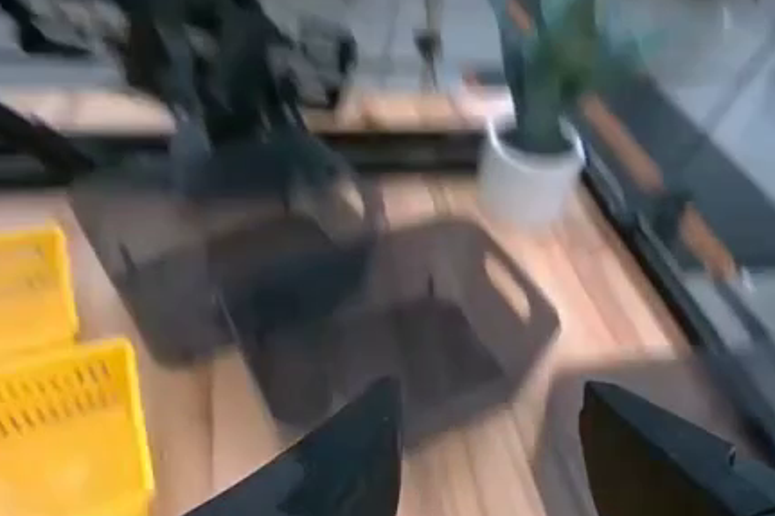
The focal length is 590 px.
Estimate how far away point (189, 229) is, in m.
0.491
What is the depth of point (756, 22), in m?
3.561
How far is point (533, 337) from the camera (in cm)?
41.1
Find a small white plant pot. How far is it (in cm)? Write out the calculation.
Pixel: (529, 180)
Edge pixels: (481, 164), (577, 179)
Size in the image = sqrt((577 - 481)**2 + (179 - 164)**2) = 97 px
True size ~ 9.2 cm
Distance = focal length * true size / size in the image = 590 * 9.2 / 97 = 56.0 cm
